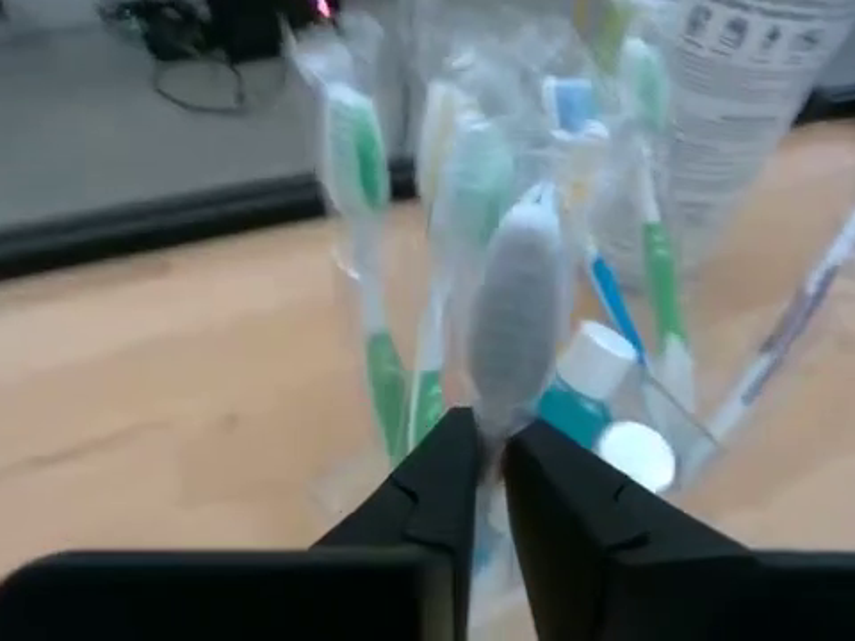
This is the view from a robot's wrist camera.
Someone sees this photo directly on a screen. Which half, right or left, should they look at to find the white cap at (595, 362)? Format: JSON
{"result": "right"}

If the camera swivels sideways, in which direction, left or right, is the white cap at (595, 362) lost before it is ever centred? Format: JSON
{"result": "left"}

